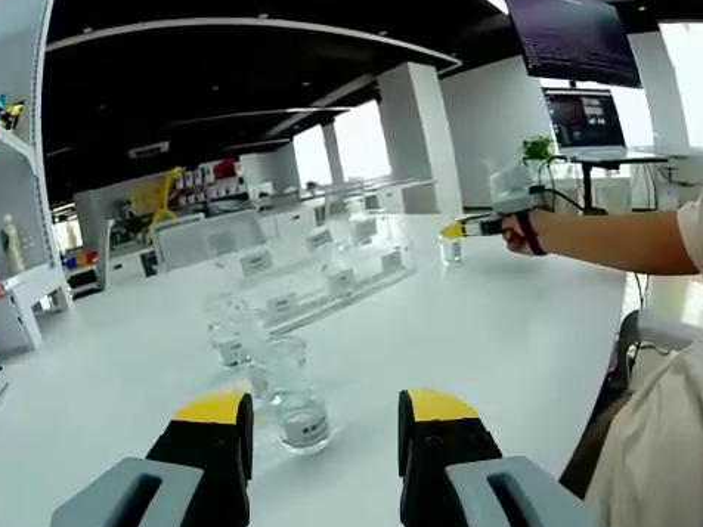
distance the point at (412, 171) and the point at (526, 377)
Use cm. The distance from the point at (412, 171) to the point at (526, 377) is 461 cm.
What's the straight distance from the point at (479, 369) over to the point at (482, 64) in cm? The segment joining the point at (479, 369) and the point at (482, 64) has a length of 562 cm.
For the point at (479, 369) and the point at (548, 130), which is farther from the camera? In terms of distance to the camera, between the point at (479, 369) and the point at (548, 130) the larger belongs to the point at (548, 130).
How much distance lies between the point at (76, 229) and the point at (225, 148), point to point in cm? The actual distance between the point at (76, 229) and the point at (225, 148) is close to 332 cm.
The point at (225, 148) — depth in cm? In camera coordinates, the point at (225, 148) has a depth of 534 cm.
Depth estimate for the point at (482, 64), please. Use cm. The point at (482, 64) is at a depth of 418 cm.
